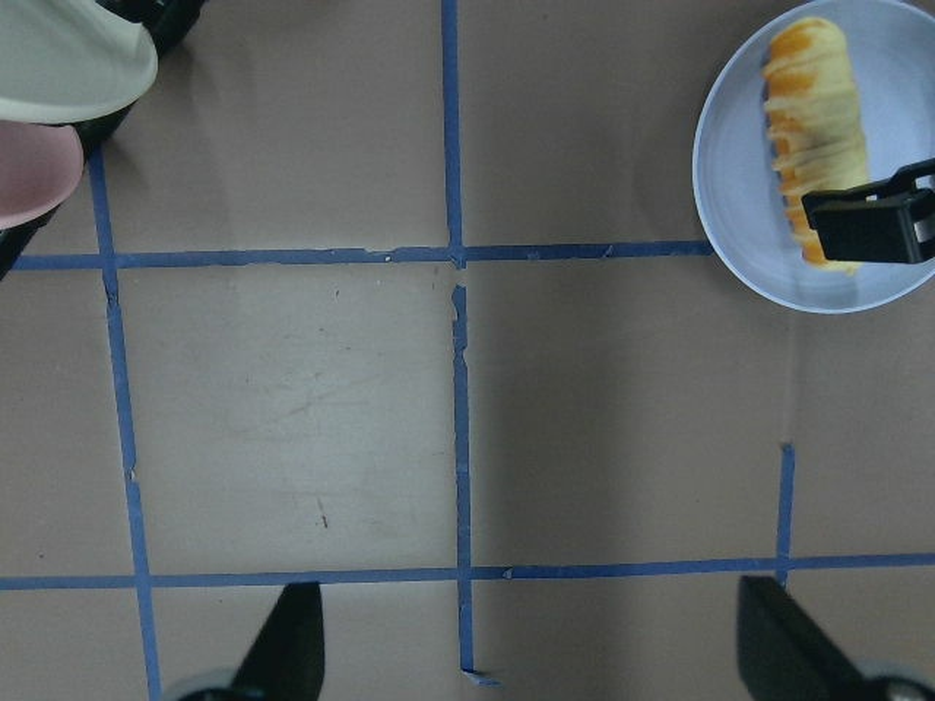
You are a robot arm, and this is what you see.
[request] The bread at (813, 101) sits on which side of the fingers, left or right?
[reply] right
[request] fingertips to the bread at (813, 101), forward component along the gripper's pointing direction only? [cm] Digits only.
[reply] 28.5
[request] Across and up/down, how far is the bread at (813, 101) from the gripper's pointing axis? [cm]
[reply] right by 19.8; up by 18.4
